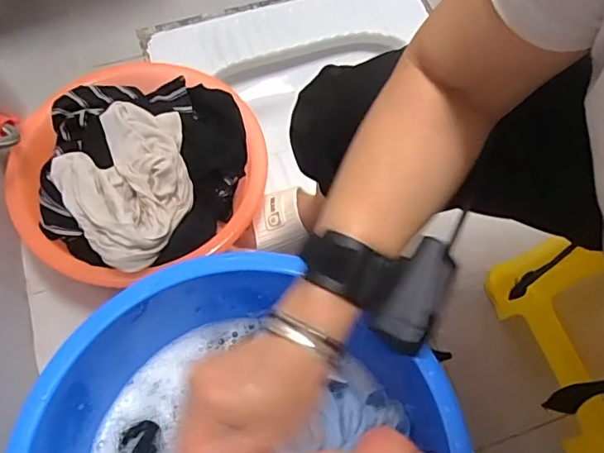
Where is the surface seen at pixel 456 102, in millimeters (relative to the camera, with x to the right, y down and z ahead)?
(95, -76, 328)

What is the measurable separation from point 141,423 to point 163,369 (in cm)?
5.4

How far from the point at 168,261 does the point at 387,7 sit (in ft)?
2.42

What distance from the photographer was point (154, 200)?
2.183ft

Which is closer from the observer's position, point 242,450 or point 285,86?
point 242,450

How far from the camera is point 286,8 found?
1.03m

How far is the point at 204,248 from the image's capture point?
0.69 metres

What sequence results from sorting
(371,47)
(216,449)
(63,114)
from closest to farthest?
(216,449) → (63,114) → (371,47)

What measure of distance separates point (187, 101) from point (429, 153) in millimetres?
525

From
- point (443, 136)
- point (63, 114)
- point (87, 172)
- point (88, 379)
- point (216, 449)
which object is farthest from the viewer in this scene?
point (63, 114)

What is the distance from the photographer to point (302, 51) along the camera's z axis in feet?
3.28

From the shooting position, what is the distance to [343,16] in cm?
108.2

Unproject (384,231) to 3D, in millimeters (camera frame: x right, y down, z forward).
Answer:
(51, 3, 331)

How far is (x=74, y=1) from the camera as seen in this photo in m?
1.05

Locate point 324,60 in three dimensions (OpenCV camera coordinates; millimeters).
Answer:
(44, -323, 1036)

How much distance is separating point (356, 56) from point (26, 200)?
65.3cm

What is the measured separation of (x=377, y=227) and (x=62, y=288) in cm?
56.4

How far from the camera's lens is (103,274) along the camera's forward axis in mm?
670

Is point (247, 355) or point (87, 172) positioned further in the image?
point (87, 172)

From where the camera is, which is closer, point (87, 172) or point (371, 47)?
point (87, 172)

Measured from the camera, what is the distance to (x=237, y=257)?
47.3 cm

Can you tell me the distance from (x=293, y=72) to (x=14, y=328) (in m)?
0.66

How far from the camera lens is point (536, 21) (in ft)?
0.83
